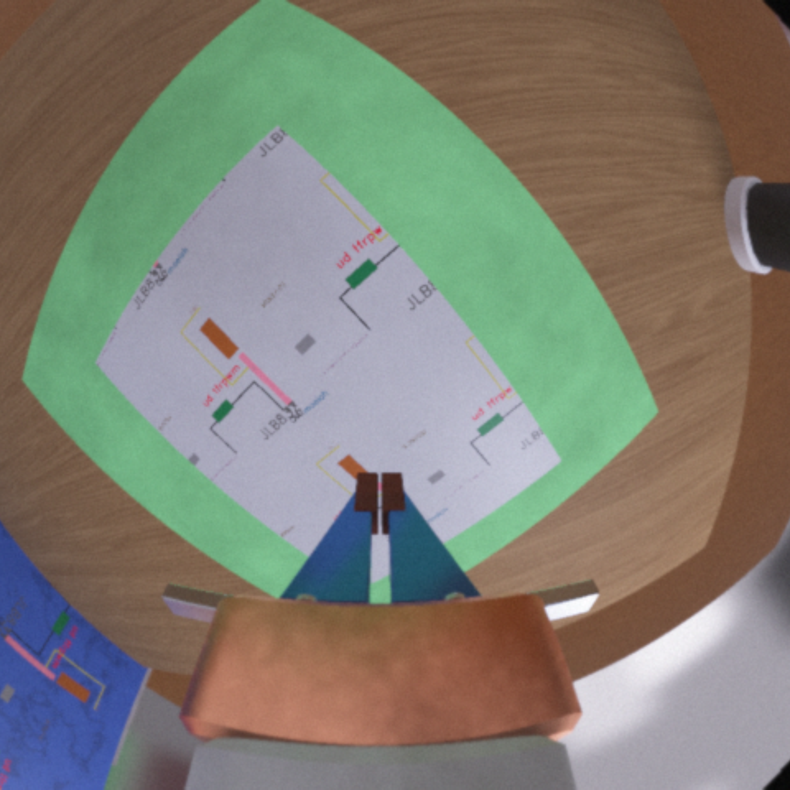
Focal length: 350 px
(1) In image terms, is the sheet of paper seen at (316, 361) left of the end effector? (yes/no)
Solution: yes
(2) The spot at pixel (542, 385) right of the gripper? (yes/no)
Solution: yes
(3) How far above or below the gripper's pointing line does the sheet of paper seen at (316, 361) sit in the in-hand camera? Tell me briefly.
Solution: Jog 0.024 m up.
(4) If the gripper were to line up with the spot at pixel (139, 568), would it shift left or right? Tell me briefly.
Solution: Left, judging by the image.
(5) Say whether the spot at pixel (2, 343) is left of the gripper. (yes/no)
Solution: yes
(6) Is the sheet of paper seen at (316, 361) beyond where the jaws end up after a 0.13 m advance along their pointing direction? (yes/no)
Solution: no
